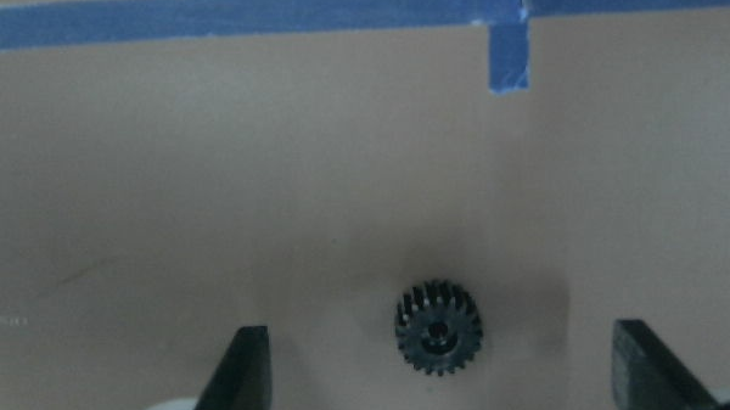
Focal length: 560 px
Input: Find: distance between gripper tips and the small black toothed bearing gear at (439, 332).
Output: 0.7in
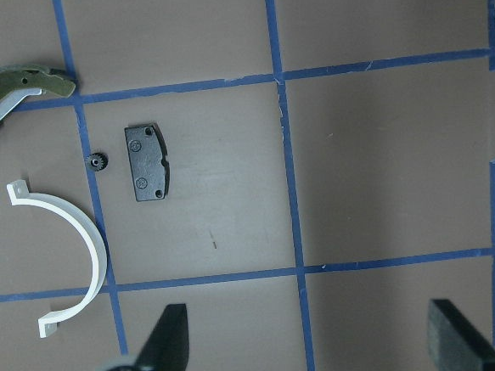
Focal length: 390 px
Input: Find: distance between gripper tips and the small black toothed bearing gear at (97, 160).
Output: 15.1in
